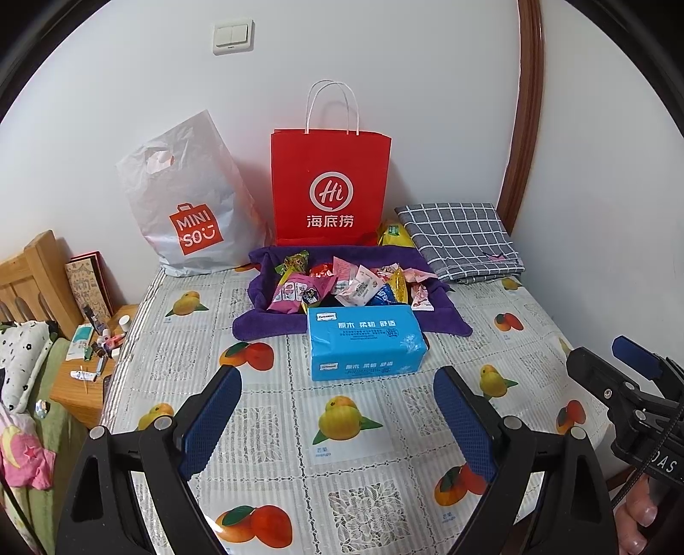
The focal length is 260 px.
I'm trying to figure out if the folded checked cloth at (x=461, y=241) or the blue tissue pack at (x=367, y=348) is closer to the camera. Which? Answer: the blue tissue pack
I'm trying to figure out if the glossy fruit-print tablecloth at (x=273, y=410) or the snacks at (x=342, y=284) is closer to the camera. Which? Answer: the glossy fruit-print tablecloth
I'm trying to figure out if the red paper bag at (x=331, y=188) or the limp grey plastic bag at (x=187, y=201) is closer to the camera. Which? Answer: the limp grey plastic bag
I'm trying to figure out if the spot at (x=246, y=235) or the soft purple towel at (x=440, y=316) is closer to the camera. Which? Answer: the soft purple towel at (x=440, y=316)
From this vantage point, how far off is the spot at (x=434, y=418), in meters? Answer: approximately 0.302 m
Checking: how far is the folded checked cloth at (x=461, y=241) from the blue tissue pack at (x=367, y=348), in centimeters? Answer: approximately 44.6 cm
